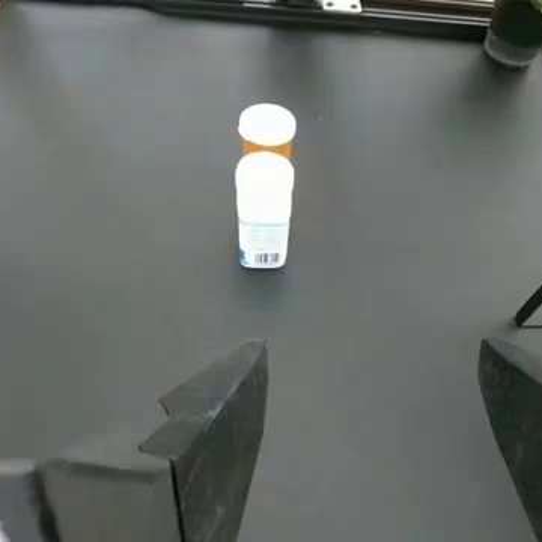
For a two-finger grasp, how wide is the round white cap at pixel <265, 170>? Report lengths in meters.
About 0.041 m, judging by the image.
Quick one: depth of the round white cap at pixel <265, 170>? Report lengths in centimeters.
That's 33.5 cm.
